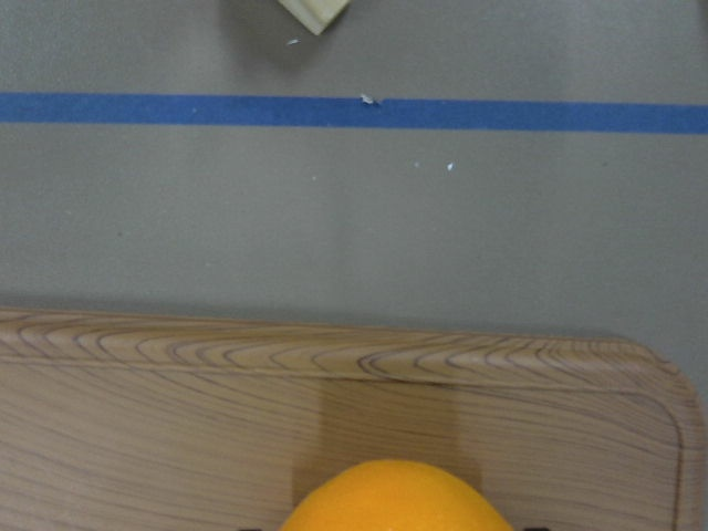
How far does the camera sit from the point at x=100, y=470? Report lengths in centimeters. 16 centimeters.
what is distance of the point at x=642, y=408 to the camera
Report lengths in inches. 7 inches.
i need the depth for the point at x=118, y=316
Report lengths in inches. 7 inches.
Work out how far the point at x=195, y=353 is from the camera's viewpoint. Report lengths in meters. 0.17 meters.
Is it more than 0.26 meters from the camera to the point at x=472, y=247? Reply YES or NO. NO.
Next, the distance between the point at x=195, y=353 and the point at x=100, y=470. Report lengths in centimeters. 5 centimeters.
